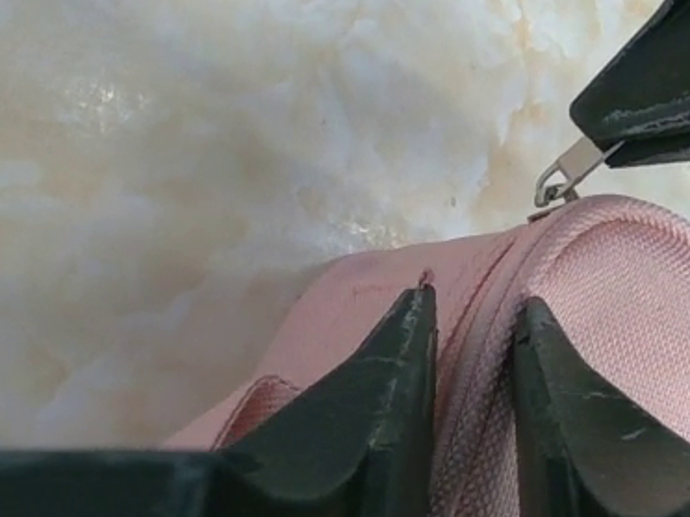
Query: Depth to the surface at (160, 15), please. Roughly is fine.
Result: 22cm.
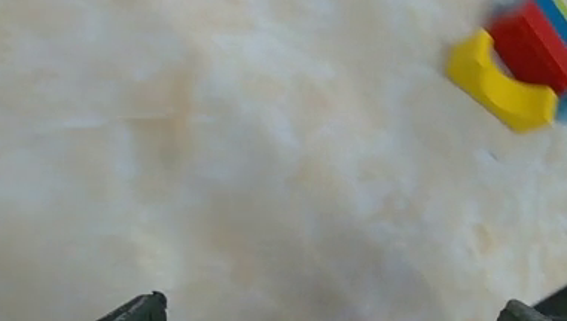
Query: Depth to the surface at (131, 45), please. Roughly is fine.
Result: 30cm.
